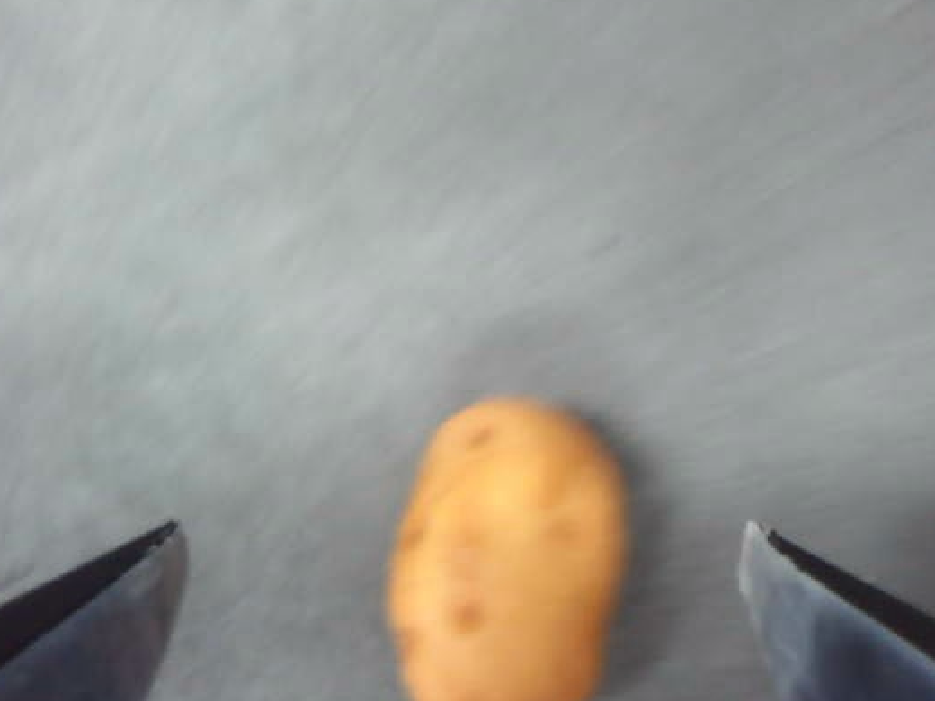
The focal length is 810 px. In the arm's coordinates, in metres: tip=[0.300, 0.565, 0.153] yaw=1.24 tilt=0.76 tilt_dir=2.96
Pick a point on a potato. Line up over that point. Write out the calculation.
Potato: at (511, 568)
Spot straight below the gripper: (515, 598)
Offset right in the picture ≈ 0.000 m
Offset up in the picture ≈ 0.007 m
Picture right, in the arm's axes = (cos(yaw), sin(yaw)) = (cos(1.24), sin(1.24)) = (0.325, 0.946)
Picture up, in the arm's axes = (-sin(yaw), cos(yaw)) = (-0.946, 0.325)
Move = offset right × picture right + offset up × picture up = 0.000 × (0.325, 0.946) + 0.007 × (-0.946, 0.325) = (-0.007, 0.002) m
New position = tip + move = (0.300, 0.565) + (-0.007, 0.002) = (0.293, 0.567) m
Distance to move = √((-0.007)² + 0.002²) = 0.007 m
Lined up to begin with (within 0.02 m)? 0.007 < 0.02, so yes
